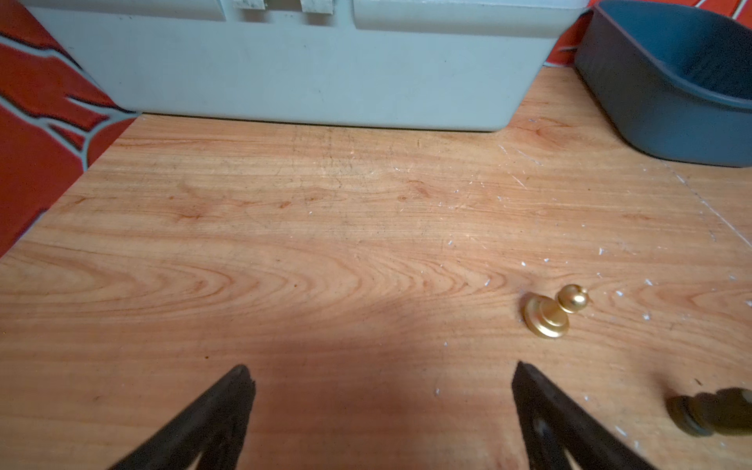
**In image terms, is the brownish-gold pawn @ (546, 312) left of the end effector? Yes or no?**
no

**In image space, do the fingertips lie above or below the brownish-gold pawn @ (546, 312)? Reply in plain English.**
In the camera image, the fingertips are below the brownish-gold pawn @ (546, 312).

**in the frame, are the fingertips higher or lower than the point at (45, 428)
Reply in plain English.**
In the frame, the fingertips appear higher than the point at (45, 428).

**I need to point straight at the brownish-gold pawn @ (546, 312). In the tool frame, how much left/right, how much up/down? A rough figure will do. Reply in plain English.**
Shift 10cm right and 2cm down.

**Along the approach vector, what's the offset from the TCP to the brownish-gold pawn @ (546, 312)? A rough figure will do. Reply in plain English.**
Something like 5cm.

